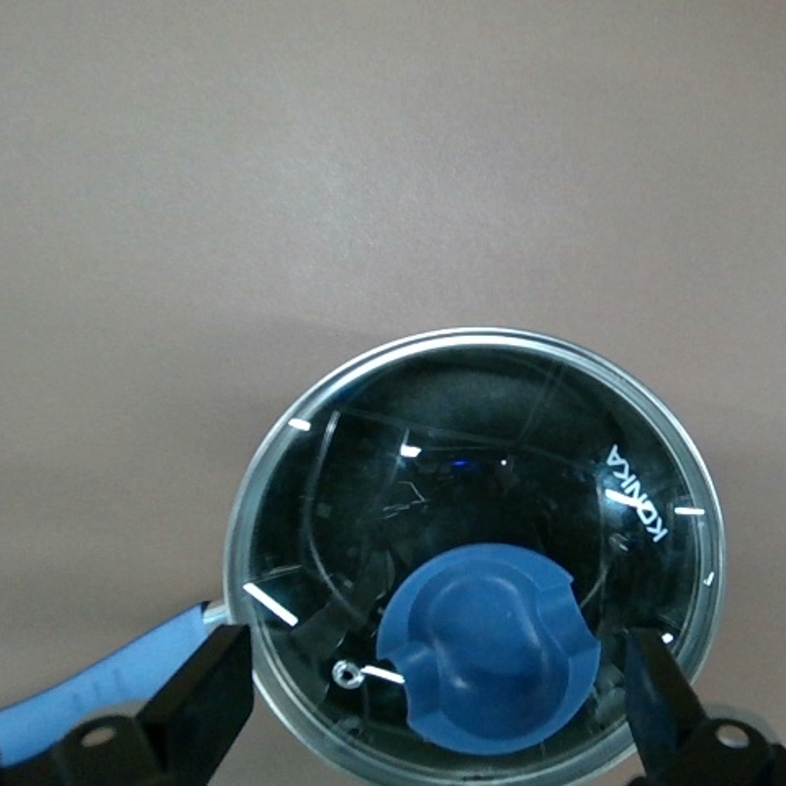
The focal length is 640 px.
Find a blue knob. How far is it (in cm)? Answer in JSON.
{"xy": [485, 647], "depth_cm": 17.4}
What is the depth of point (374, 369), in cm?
21.1
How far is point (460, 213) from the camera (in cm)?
28.7
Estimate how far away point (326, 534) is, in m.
0.221
